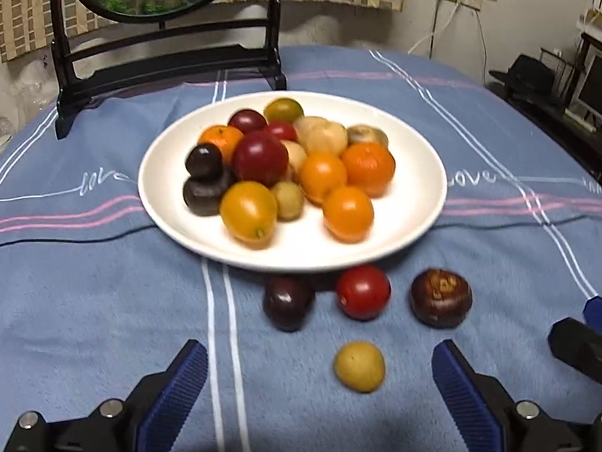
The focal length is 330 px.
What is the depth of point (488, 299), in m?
0.209
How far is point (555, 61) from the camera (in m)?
0.949
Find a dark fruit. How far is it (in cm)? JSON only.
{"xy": [440, 294], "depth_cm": 18.8}
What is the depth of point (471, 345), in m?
0.185
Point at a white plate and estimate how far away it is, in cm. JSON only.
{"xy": [302, 245], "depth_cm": 22.3}
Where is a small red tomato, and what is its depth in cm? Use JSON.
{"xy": [364, 289], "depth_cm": 18.2}
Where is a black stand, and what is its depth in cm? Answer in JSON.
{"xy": [261, 61], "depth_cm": 44.4}
